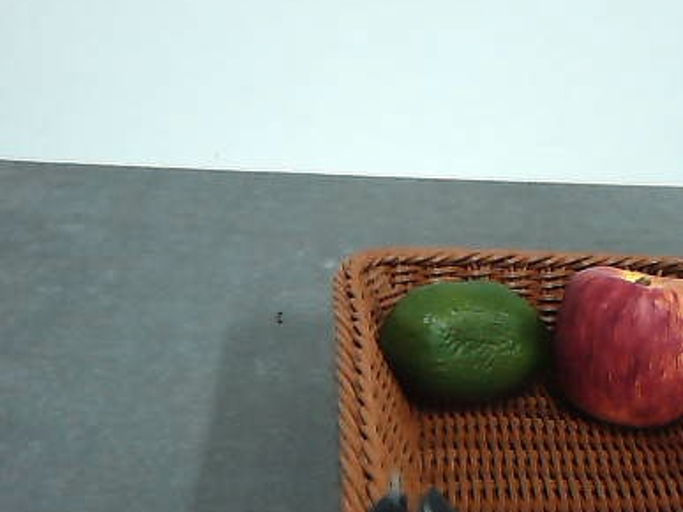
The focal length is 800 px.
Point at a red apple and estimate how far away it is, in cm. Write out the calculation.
Location: (632, 339)
Endpoints: (620, 422), (644, 273)
Size in pixels = sqrt((644 - 620)^2 + (422 - 273)^2) = 151 px
True size: about 6.7 cm
Distance from the camera = focal length * true size / size in pixels = 800 * 6.7 / 151 = 35.5 cm
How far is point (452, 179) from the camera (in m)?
0.74
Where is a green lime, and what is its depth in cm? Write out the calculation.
Location: (468, 343)
Endpoints: (465, 281), (465, 401)
Size in pixels = 401 - 281 = 120 px
True size: about 5.6 cm
Distance from the camera = focal length * true size / size in pixels = 800 * 5.6 / 120 = 37.3 cm
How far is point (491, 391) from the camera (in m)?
0.36
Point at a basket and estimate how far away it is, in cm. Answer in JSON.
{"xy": [519, 459], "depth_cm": 34.9}
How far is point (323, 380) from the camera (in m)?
0.41
